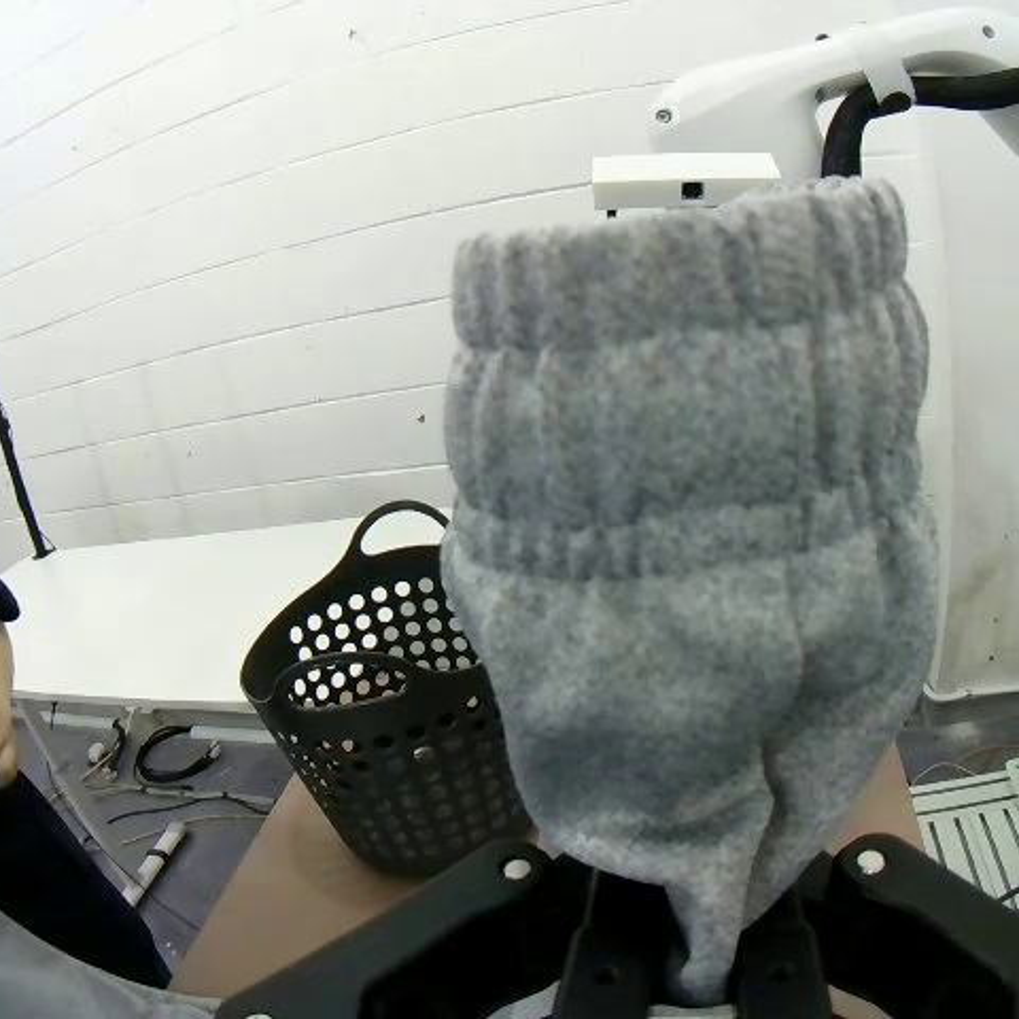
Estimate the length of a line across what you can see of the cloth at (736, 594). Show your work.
Physical span ≈ 5.5 cm
Opposite edges: (454, 606), (935, 586)
Span in the image = √((935 − 454)² + (606 − 586)²) = 481 px
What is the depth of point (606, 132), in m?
1.49
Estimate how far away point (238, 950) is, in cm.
51.1
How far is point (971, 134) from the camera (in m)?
1.30
